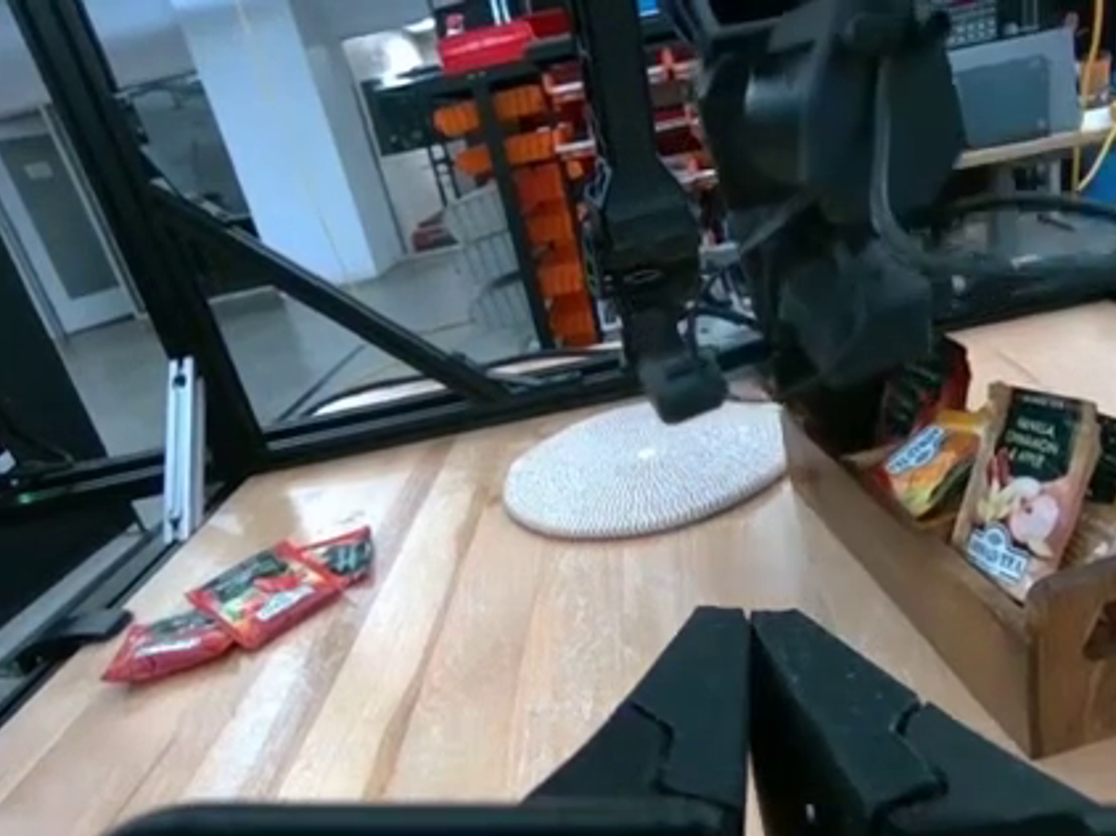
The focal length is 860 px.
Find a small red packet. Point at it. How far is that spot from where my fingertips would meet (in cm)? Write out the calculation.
Where the fingertips would meet: pixel (742, 626), depth ≈ 10.9 cm
Small red packet: pixel (276, 585), depth ≈ 49.3 cm
Ahead = object depth - fingertip depth = 49.3 - 10.9 = 38.4 cm
Right of the fingertips ≈ -23.0 cm
Down from the fingertips ≈ 4.3 cm
Total distance = √(ahead² + right² + down²) = √(38.4² + (-23.0)² + 4.3²) = 45.0 cm
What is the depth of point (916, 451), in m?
0.39
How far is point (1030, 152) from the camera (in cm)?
191.5
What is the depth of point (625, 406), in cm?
67.8
